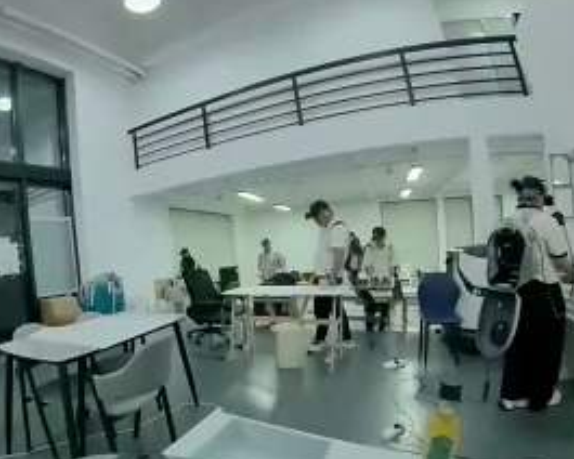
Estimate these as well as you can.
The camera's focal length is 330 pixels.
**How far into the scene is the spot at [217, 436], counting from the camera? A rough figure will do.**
43cm, roughly.

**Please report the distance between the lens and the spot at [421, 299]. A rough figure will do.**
Close to 349cm.

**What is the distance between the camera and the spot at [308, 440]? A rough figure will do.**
Approximately 43cm.

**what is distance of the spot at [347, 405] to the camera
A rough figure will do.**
Somewhere near 235cm.

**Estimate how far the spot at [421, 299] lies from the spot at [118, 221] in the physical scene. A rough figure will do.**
Somewhere around 475cm.

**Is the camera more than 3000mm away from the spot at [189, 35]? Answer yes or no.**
yes

